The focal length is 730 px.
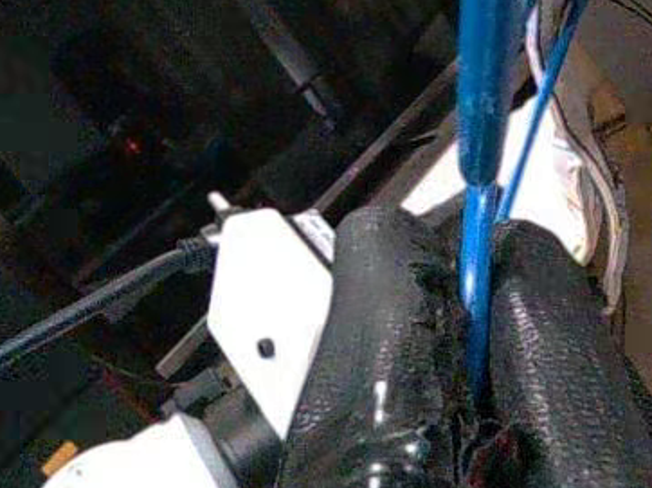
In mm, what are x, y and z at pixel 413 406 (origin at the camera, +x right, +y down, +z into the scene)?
(7, 13, 61)

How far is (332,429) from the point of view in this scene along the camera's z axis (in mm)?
62

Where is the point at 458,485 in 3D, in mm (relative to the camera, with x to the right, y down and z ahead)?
(11, 19, 59)

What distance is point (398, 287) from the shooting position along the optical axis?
71 mm

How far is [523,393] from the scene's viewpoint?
6.4 centimetres

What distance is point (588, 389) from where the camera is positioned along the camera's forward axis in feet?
0.205

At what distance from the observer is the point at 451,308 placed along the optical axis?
0.071 m

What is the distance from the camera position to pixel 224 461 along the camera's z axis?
229 mm

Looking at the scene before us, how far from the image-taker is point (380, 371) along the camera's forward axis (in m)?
0.063

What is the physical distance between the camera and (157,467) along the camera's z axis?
0.231 metres

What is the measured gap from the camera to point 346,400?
6.3 centimetres
